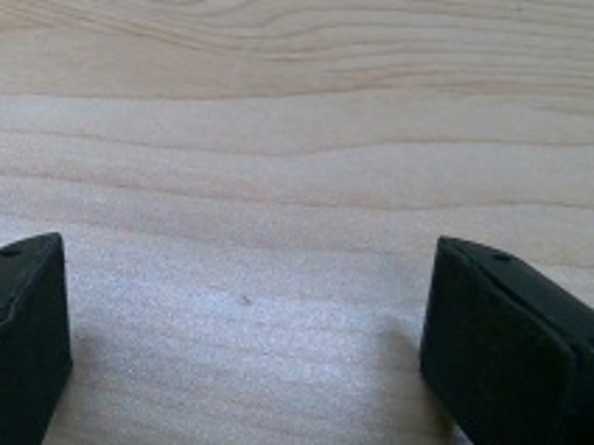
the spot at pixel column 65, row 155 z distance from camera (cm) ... 12.2
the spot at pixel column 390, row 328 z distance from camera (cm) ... 11.3
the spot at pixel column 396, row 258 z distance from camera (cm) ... 12.1
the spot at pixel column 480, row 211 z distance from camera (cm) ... 13.0
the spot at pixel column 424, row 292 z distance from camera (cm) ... 11.8
